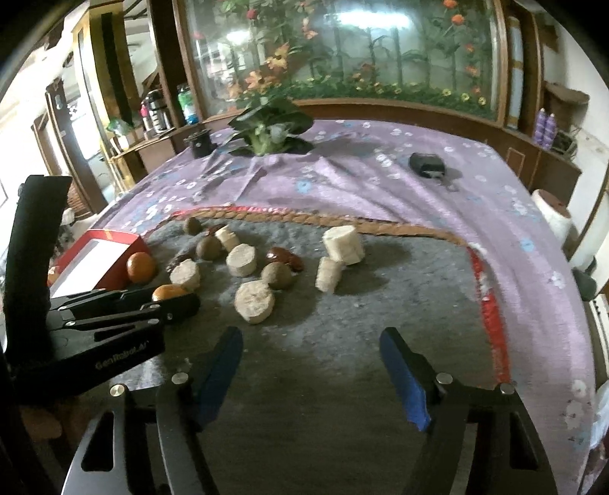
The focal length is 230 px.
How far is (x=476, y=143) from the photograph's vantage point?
395mm

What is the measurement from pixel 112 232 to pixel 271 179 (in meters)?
0.261

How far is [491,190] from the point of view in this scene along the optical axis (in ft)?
0.851

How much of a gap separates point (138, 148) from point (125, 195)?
137.2 cm

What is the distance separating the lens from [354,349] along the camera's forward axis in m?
0.148

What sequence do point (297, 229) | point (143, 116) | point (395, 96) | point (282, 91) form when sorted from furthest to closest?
point (143, 116), point (282, 91), point (395, 96), point (297, 229)

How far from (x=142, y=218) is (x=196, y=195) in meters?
0.119

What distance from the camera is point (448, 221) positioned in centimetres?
22.3

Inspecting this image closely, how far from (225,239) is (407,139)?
0.442 metres

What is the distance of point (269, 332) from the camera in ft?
0.537

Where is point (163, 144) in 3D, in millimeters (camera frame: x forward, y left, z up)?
(1204, 975, 858)

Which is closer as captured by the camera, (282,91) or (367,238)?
(367,238)

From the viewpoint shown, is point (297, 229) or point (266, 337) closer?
point (266, 337)

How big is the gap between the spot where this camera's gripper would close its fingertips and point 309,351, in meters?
0.028

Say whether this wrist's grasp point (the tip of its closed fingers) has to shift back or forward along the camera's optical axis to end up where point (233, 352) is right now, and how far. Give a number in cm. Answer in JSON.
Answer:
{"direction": "back", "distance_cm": 3.3}

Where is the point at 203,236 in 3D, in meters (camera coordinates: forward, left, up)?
(0.238, 0.113, 0.038)

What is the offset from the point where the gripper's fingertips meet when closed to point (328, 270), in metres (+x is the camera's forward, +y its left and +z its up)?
(0.040, -0.015, 0.037)

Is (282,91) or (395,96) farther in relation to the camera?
(282,91)

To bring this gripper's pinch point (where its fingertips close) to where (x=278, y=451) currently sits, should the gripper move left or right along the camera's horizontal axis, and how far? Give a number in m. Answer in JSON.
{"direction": "left", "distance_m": 0.018}

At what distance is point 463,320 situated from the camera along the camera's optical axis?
144mm

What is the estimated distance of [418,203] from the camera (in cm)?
25.1

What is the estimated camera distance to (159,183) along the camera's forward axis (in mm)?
432

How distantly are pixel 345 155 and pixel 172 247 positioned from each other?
0.307m

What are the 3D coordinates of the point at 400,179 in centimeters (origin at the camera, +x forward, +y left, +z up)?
(29.5, -13.3, 12.9)

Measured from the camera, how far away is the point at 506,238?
0.197 meters

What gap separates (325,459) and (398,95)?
137.7 cm

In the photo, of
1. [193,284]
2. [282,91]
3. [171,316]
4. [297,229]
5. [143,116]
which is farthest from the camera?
[143,116]
